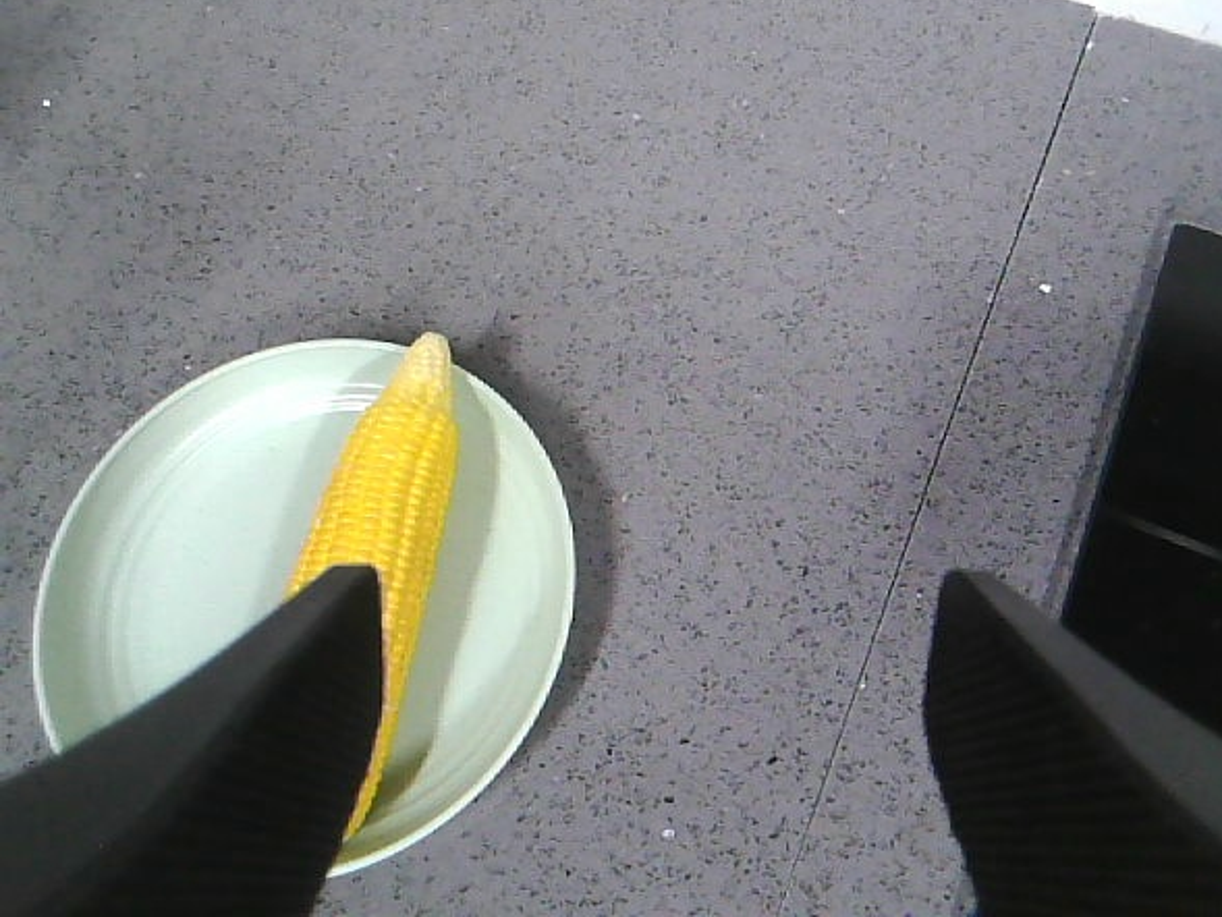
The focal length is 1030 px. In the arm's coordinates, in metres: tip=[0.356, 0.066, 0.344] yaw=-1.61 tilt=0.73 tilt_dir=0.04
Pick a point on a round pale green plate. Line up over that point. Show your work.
Round pale green plate: pixel (181, 534)
Going straight down, the gripper lands at: (701, 725)
Offset right in the image ≈ -0.201 m
Offset up in the image ≈ 0.068 m
Image right, in the arm's axes = (cos(yaw), sin(yaw)) = (cos(-1.61), sin(-1.61)) = (-0.039, -0.999)
Image up, in the arm's axes = (-sin(yaw), cos(yaw)) = (0.999, -0.039)
Move = offset right × image right + offset up × image up = -0.201 × (-0.039, -0.999) + 0.068 × (0.999, -0.039) = (0.076, 0.198) m
Goal = tip + move = (0.356, 0.066) + (0.076, 0.198) = (0.432, 0.264) m
Distance to move = √(0.076² + 0.198²) = 0.212 m
Lined up before moving (within 0.02 m)? 0.212 ≥ 0.02, so no
